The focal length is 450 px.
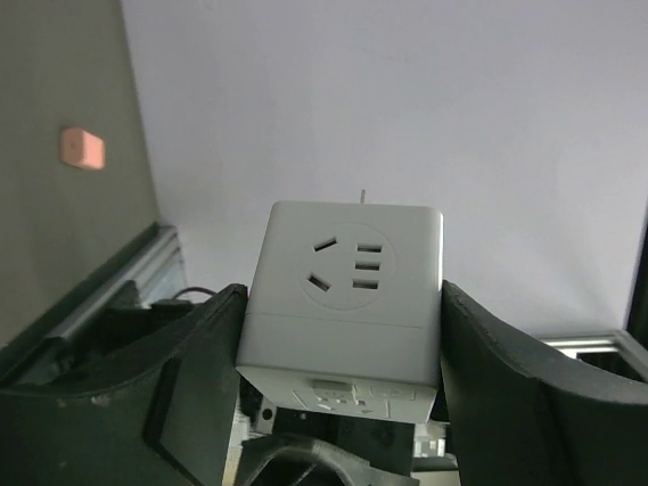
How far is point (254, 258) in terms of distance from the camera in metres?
0.910

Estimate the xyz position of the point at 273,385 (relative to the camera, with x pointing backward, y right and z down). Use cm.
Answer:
(-13.7, -1.5, 4.4)

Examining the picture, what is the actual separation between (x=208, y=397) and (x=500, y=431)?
6.5 centimetres

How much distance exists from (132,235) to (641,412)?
0.749 metres

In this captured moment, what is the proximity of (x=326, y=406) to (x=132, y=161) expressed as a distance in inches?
26.56

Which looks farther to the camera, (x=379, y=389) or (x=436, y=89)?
(x=436, y=89)

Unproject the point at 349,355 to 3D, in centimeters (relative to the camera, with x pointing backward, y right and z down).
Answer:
(-12.3, 0.7, 3.1)

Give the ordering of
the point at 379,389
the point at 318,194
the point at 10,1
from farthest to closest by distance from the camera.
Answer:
the point at 318,194 > the point at 10,1 > the point at 379,389

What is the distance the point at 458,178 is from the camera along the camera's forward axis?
2.701 feet

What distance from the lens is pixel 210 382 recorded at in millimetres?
107

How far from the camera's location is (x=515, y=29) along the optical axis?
28.42 inches

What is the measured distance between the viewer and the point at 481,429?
0.316 ft

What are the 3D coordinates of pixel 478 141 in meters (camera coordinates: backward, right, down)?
(-0.795, 0.282, -0.184)

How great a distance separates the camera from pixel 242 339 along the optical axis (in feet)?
0.428

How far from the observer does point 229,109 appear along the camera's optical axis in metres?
0.791

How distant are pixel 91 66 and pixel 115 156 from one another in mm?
126

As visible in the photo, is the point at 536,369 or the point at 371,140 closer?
the point at 536,369

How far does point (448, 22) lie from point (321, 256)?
28.40 inches

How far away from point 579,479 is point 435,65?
2.570 ft

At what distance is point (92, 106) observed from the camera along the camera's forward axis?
60.4cm

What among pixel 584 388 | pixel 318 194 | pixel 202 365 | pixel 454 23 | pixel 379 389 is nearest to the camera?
pixel 584 388

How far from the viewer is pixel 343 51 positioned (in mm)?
749

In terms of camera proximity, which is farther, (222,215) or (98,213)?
(222,215)
